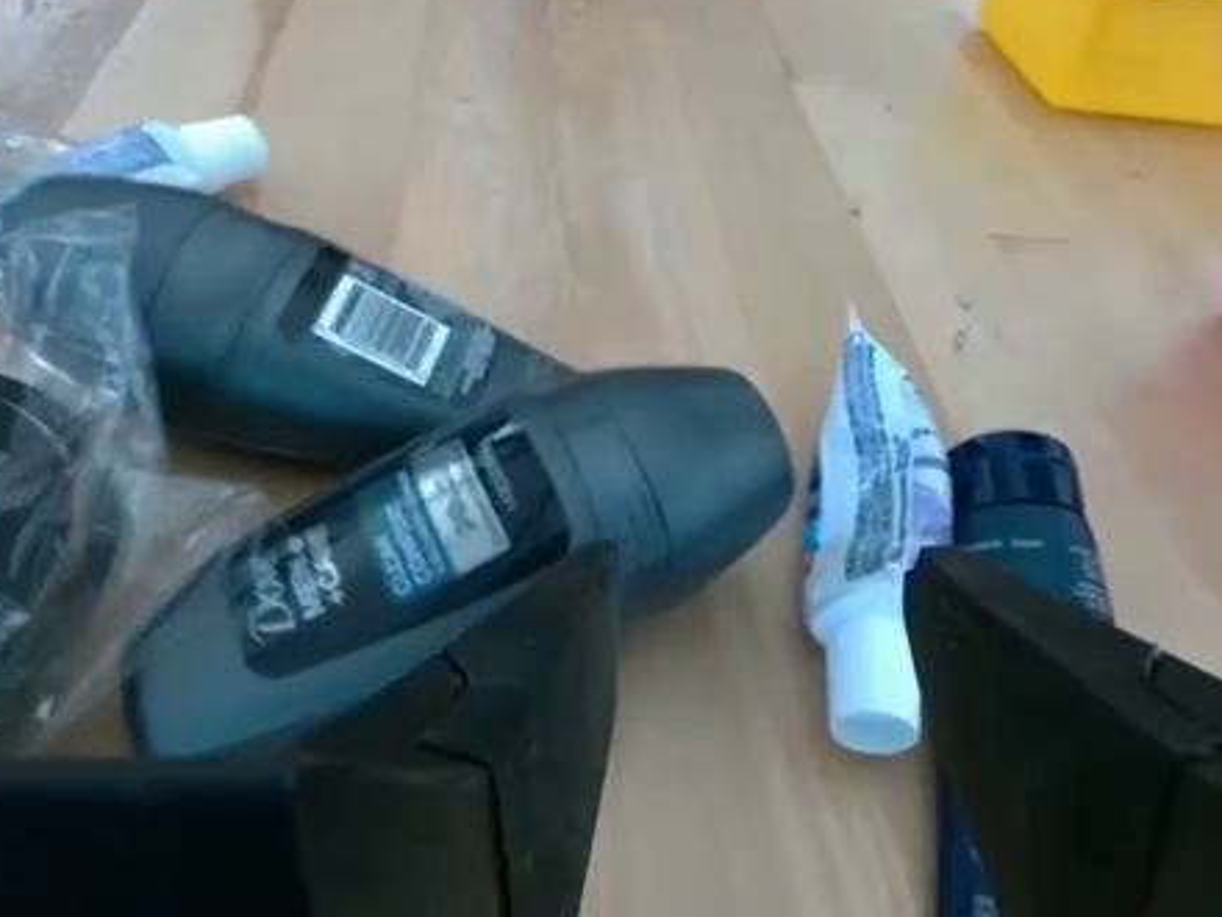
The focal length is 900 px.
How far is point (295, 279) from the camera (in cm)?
16.8
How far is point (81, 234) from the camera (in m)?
0.158
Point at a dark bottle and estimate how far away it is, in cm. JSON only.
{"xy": [634, 459], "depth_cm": 14.7}
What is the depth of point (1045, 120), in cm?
37.2
